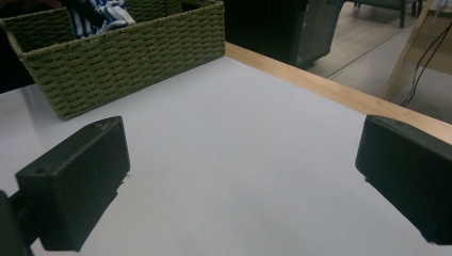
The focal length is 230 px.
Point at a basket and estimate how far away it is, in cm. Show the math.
Location: (122, 59)
Endpoints: (27, 70), (224, 36)
Size in pixels = sqrt((224 - 27)^2 + (70 - 36)^2) = 200 px
True size: about 37.8 cm
Depth = focal length * true size / size in pixels = 230 * 37.8 / 200 = 43.5 cm
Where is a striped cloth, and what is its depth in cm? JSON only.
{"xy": [114, 14], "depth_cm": 43.4}
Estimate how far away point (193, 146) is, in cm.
34.1
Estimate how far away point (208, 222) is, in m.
0.251
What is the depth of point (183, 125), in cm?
37.9
